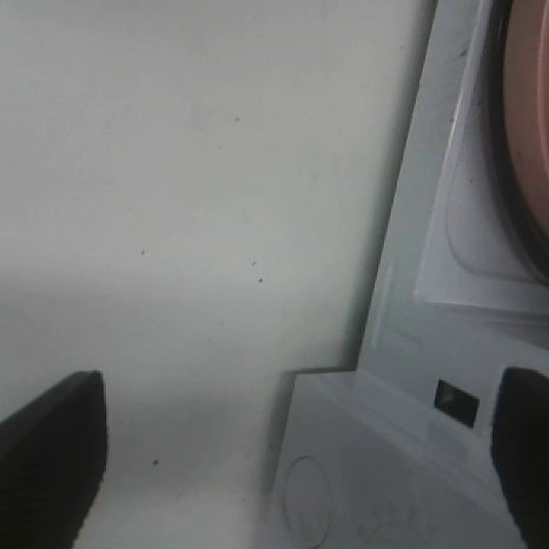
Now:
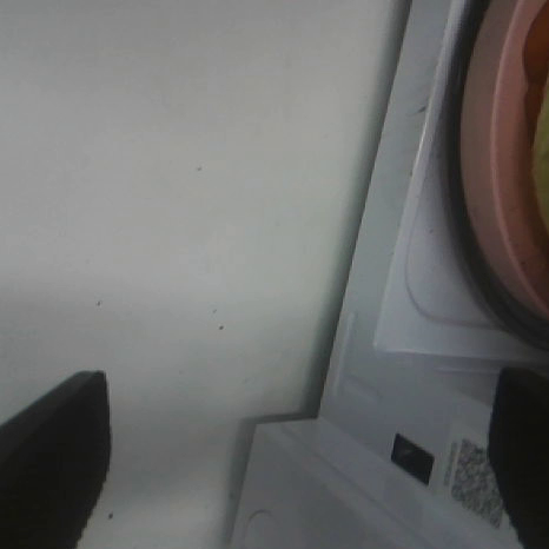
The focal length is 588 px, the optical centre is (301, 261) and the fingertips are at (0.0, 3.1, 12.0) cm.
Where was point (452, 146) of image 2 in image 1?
[494, 91]
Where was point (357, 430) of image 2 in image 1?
[399, 378]
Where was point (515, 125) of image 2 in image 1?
out of view
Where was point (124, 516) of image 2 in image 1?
[167, 464]
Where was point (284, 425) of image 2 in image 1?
[324, 377]
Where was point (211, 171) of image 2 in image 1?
[248, 124]
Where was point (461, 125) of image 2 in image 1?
[503, 68]
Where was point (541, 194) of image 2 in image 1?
out of view
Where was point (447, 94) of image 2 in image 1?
[488, 38]
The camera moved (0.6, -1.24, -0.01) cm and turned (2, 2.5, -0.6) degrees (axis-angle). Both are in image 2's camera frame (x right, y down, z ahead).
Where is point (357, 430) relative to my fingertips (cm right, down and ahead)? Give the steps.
Match in image 1: (399, 378)
Lens distortion: small
With the camera's turn undone = (399, 378) rotated by (-2, -2.5, 0.6) degrees = (372, 400)
Parallax in y = 400 - 430 = -30 px
Pixels from centre = 400 - 261 = 139 px
Depth = (focal length · move down - pixels from centre · move ahead) / parallax = (588 · (-1.24) - 139 · (-0.01)) / (-30) = (-729.12 - (-1.39)) / (-30) = -727.73 / (-30) = 24.3 cm
Right of the camera = (x - centre x) · depth / focal length = (357 - 301) · 24.3 / 588 = 2.3 cm
Down from the camera = (y - centre y) · depth / focal length = (430 - 261) · 24.3 / 588 = 7.0 cm
From the fingertips = (right, down, depth) - fingertips = (2.3, 7.0, 24.3) - (0.0, 3.1, 12.0) = (2.3, 3.9, 12.3) cm
Would closing now pinch that exact spot? no
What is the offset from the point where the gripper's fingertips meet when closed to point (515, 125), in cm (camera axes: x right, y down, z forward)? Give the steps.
Match in image 1: out of view, so can't triangulate
Estimated depth ≈ 26.8 cm
Right of the camera = (x - centre x) · depth / focal length = (515 - 301) · 26.8 / 588 = 9.8 cm
Down from the camera = (y - centre y) · depth / focal length = (125 - 261) · 26.8 / 588 = -6.2 cm
From the fingertips = (right, down, depth) - fingertips = (9.8, -6.2, 26.8) - (0.0, 3.1, 12.0) = (9.8, -9.3, 14.8) cm
Would closing now pinch that exact spot? no
